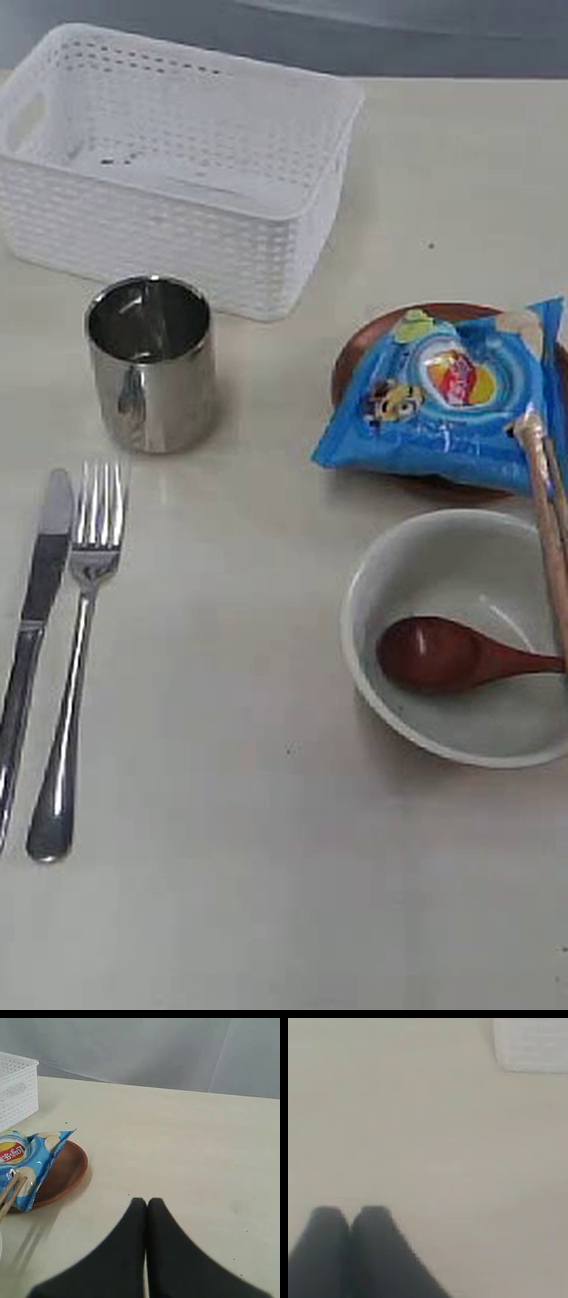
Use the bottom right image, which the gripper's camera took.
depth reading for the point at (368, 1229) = 107 mm
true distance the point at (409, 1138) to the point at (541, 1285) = 137 mm
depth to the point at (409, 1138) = 453 mm
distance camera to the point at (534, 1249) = 375 mm
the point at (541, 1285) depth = 357 mm
